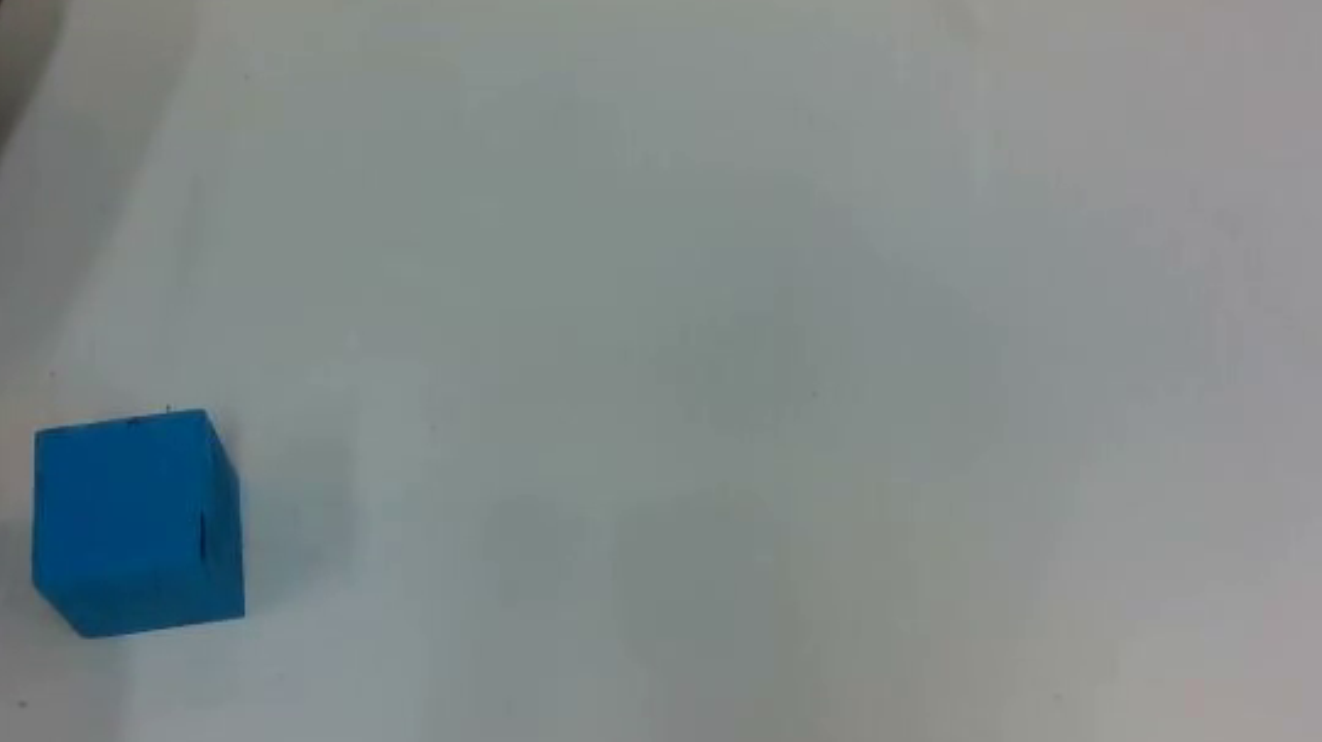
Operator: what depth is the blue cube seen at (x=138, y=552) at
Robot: 426 mm
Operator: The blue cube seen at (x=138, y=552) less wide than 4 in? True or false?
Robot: true
